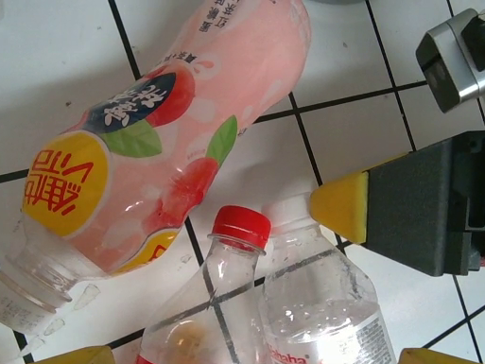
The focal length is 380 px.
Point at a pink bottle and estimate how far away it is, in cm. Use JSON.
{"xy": [114, 184], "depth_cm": 14.5}
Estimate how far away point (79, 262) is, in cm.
15.2
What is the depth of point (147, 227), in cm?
16.0
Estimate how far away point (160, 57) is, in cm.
22.5
